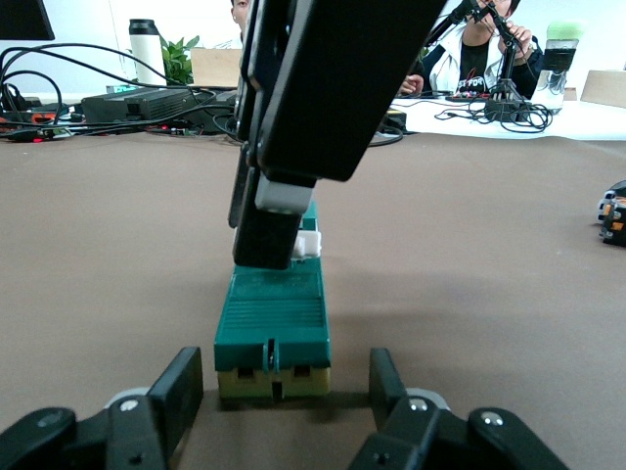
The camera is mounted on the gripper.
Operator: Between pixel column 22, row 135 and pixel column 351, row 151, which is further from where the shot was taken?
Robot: Pixel column 22, row 135.
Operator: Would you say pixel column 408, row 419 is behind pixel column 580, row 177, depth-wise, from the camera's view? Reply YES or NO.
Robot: NO.
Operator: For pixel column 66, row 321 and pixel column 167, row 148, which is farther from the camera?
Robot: Pixel column 167, row 148.
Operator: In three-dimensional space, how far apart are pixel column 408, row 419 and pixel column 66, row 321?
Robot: 17.8 centimetres.
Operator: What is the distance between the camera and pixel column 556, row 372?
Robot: 16.3 centimetres.
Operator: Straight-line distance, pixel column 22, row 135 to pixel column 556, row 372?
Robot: 73.2 centimetres.
